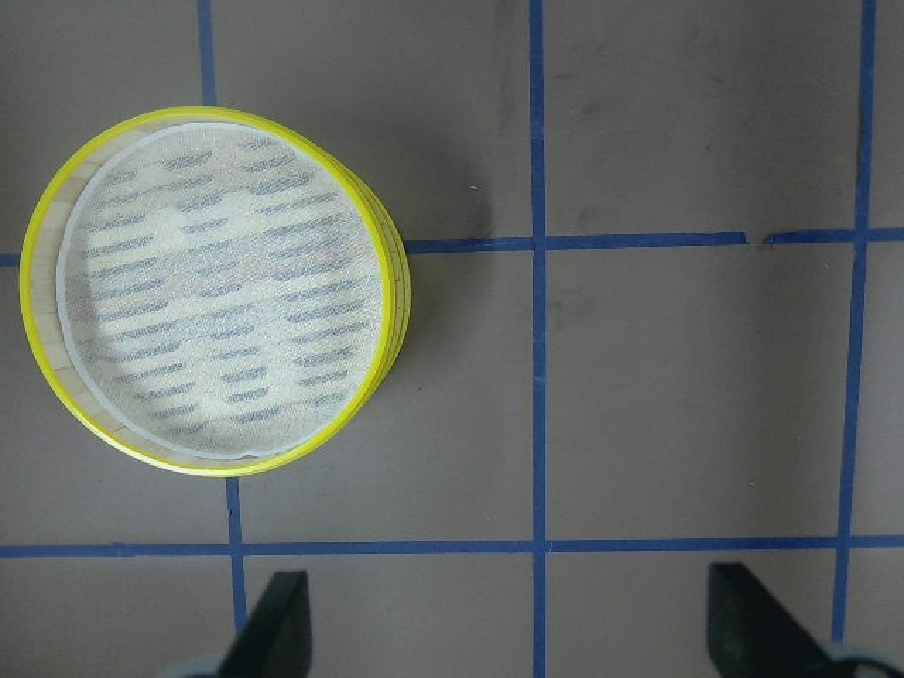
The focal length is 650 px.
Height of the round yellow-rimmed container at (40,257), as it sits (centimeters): 12.3
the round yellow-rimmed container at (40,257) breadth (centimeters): 22.3
